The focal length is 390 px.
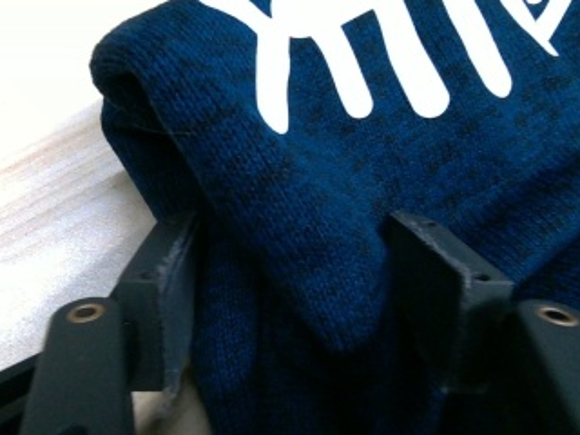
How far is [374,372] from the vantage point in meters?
0.083

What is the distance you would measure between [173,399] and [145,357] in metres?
0.022

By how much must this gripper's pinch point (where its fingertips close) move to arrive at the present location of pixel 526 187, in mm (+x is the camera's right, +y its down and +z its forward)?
(70, -16, 9)

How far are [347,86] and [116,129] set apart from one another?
0.215 ft

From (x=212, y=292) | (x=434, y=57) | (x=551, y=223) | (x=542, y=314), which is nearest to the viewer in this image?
(x=542, y=314)

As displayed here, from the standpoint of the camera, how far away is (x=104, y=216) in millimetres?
108

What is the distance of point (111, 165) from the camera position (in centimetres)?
11.5

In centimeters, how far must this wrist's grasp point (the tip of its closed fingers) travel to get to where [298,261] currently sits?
3.5

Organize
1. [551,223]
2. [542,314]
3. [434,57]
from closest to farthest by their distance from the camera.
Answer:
[542,314] → [551,223] → [434,57]

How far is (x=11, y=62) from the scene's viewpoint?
0.390 ft

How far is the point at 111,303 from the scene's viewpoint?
63mm

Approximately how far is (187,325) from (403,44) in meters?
0.111

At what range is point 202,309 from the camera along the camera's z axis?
8.6 centimetres

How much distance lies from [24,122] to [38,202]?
2.8cm

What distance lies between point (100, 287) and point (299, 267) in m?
0.057

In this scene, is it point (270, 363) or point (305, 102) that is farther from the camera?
point (305, 102)

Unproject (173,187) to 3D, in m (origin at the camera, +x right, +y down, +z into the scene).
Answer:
(-0.028, -0.007, 0.093)

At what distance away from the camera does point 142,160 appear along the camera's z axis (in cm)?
9.1

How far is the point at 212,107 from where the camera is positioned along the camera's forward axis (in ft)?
0.250

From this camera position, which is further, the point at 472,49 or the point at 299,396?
the point at 472,49

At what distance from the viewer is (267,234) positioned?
7.8cm

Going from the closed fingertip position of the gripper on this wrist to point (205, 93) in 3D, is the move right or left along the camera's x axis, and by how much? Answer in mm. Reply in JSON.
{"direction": "left", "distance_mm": 17}

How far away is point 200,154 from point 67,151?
6.1 cm

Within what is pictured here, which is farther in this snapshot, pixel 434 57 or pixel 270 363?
pixel 434 57

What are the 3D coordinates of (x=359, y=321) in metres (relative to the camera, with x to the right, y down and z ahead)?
(0.014, 0.021, 0.081)

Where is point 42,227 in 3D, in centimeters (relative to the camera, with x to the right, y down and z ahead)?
(-6.7, 0.3, 10.1)

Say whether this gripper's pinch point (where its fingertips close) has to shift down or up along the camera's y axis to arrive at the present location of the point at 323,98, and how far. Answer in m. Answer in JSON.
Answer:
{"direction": "up", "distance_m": 0.040}
